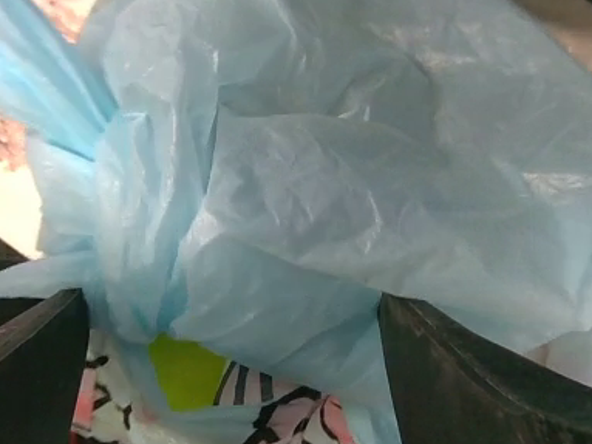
### Could you figure out which of the spot at x=442, y=112 and the spot at x=229, y=300 is farther away?
In terms of distance to the camera, between the spot at x=442, y=112 and the spot at x=229, y=300 the larger belongs to the spot at x=442, y=112.

### Nearer to camera: the spot at x=393, y=358, or the spot at x=555, y=65?
Looking at the spot at x=393, y=358 and the spot at x=555, y=65, the camera sits closer to the spot at x=393, y=358.

### what is distance between the spot at x=229, y=300 and the spot at x=124, y=115
Measured in 3D, the distance from the spot at x=229, y=300 to the spot at x=124, y=115 is 4.9 centimetres.

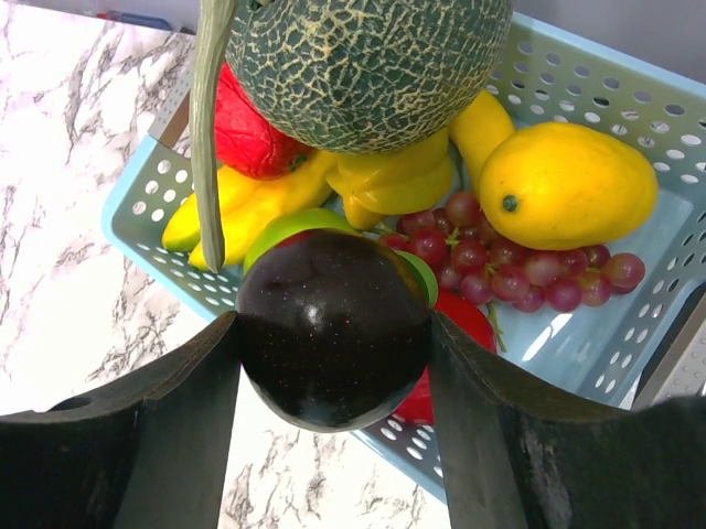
### Could you figure out which of the spot at x=314, y=333 and the spot at x=153, y=174 is farther away?
In terms of distance to the camera, between the spot at x=314, y=333 and the spot at x=153, y=174 the larger belongs to the spot at x=153, y=174.

### Nearer to camera: the spot at x=233, y=46, or the spot at x=267, y=163?
Looking at the spot at x=233, y=46 and the spot at x=267, y=163, the camera sits closer to the spot at x=233, y=46.

### what is distance between the spot at x=267, y=163 and the spot at x=233, y=46
Measured in 3D, the distance from the spot at x=267, y=163 to the spot at x=233, y=46 is 8.6 centimetres.

